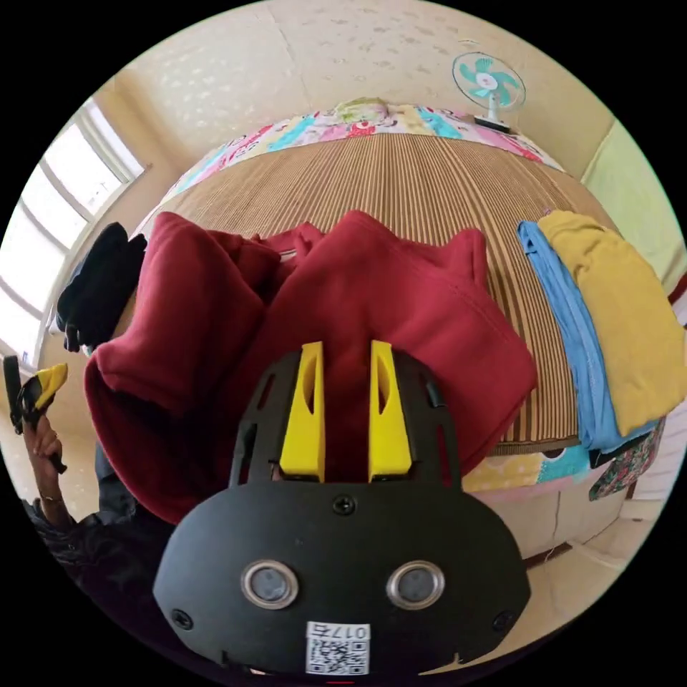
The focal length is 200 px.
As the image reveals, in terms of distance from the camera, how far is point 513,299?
0.199m

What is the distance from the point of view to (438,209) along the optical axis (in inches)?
10.46

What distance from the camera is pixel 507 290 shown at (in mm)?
204

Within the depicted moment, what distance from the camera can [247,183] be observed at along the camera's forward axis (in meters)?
0.423

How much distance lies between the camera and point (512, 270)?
8.31 inches
